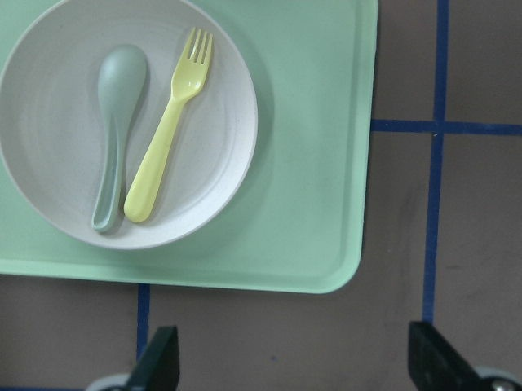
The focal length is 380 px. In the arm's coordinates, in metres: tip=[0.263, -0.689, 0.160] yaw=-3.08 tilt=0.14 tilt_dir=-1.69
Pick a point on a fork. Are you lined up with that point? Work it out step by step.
Fork: pixel (191, 71)
Where the gripper would land: (274, 270)
Offset right in the image ≈ -0.063 m
Offset up in the image ≈ 0.162 m
Image right, in the arm's axes = (cos(yaw), sin(yaw)) = (cos(-3.08), sin(-3.08)) = (-0.998, -0.062)
Image up, in the arm's axes = (-sin(yaw), cos(yaw)) = (0.062, -0.998)
Move = offset right · image right + offset up · image up = -0.063 · (-0.998, -0.062) + 0.162 · (0.062, -0.998) = (0.073, -0.158) m
New position = tip + move = (0.263, -0.689) + (0.073, -0.158) = (0.336, -0.847) m
Distance to move = √(0.073² + (-0.158)²) = 0.174 m
Lined up (within 0.02 m)? 0.174 ≥ 0.02, so no
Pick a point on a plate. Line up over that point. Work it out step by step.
Plate: pixel (51, 126)
Where the gripper would land: (274, 270)
Offset right in the image ≈ -0.179 m
Offset up in the image ≈ 0.122 m
Image right, in the arm's axes = (cos(yaw), sin(yaw)) = (cos(-3.08), sin(-3.08)) = (-0.998, -0.062)
Image up, in the arm's axes = (-sin(yaw), cos(yaw)) = (0.062, -0.998)
Move = offset right · image right + offset up · image up = -0.179 · (-0.998, -0.062) + 0.122 · (0.062, -0.998) = (0.186, -0.111) m
New position = tip + move = (0.263, -0.689) + (0.186, -0.111) = (0.449, -0.800) m
Distance to move = √(0.186² + (-0.111)²) = 0.217 m
Lined up to begin with (within 0.02 m)? 0.217 ≥ 0.02, so no
